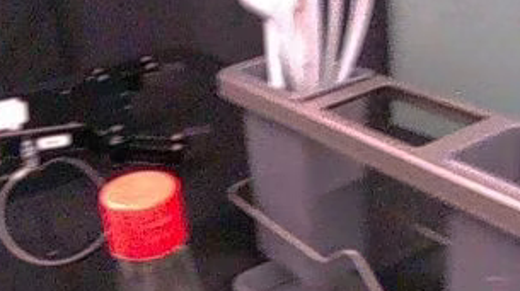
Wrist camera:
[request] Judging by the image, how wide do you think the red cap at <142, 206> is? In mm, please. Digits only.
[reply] 29
